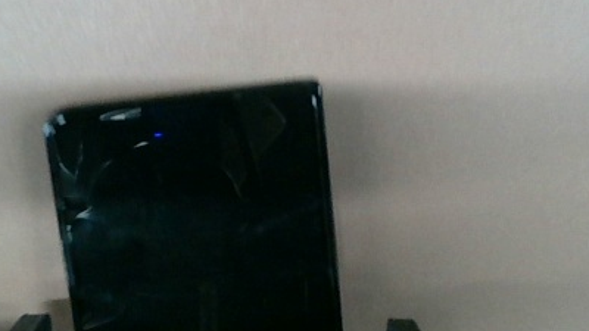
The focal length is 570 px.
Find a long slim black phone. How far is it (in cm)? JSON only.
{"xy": [202, 258], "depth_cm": 14.3}
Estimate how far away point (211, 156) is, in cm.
14.1
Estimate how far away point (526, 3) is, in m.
0.162
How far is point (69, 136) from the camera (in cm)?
13.9
